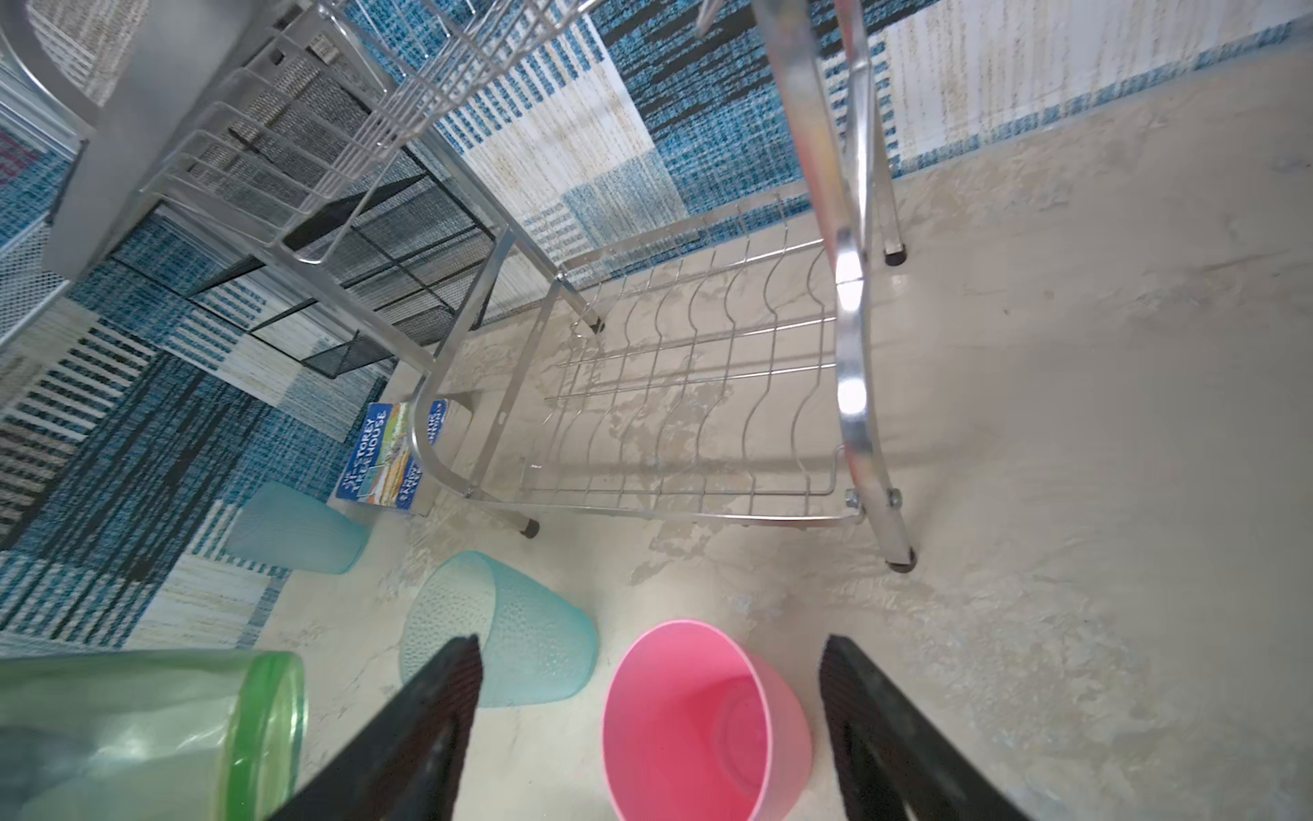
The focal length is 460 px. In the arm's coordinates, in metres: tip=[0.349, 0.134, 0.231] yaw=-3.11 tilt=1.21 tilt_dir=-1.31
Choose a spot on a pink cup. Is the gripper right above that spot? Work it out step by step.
Pink cup: at (704, 722)
Where the gripper would land: (859, 750)
Offset right in the image ≈ -0.082 m
Offset up in the image ≈ 0.017 m
Image right, in the arm's axes = (cos(yaw), sin(yaw)) = (cos(-3.11), sin(-3.11)) = (-1.000, -0.032)
Image up, in the arm's axes = (-sin(yaw), cos(yaw)) = (0.032, -1.000)
Move = offset right * image right + offset up * image up = -0.082 * (-1.000, -0.032) + 0.017 * (0.032, -1.000) = (0.083, -0.014) m
Goal = tip + move = (0.349, 0.134) + (0.083, -0.014) = (0.432, 0.120) m
Distance to move = sqrt(0.083^2 + (-0.014)^2) = 0.084 m
Lined up (within 0.02 m)? 0.084 >= 0.02, so no
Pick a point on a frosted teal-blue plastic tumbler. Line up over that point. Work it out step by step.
Frosted teal-blue plastic tumbler: at (476, 596)
Where the gripper would land: (859, 750)
Offset right in the image ≈ -0.174 m
Offset up in the image ≈ 0.072 m
Image right, in the arm's axes = (cos(yaw), sin(yaw)) = (cos(-3.11), sin(-3.11)) = (-1.000, -0.032)
Image up, in the arm's axes = (-sin(yaw), cos(yaw)) = (0.032, -1.000)
Move = offset right * image right + offset up * image up = -0.174 * (-1.000, -0.032) + 0.072 * (0.032, -1.000) = (0.176, -0.066) m
Goal = tip + move = (0.349, 0.134) + (0.176, -0.066) = (0.525, 0.068) m
Distance to move = sqrt(0.176^2 + (-0.066)^2) = 0.188 m
Lined up before the move (within 0.02 m)? 0.188 >= 0.02, so no
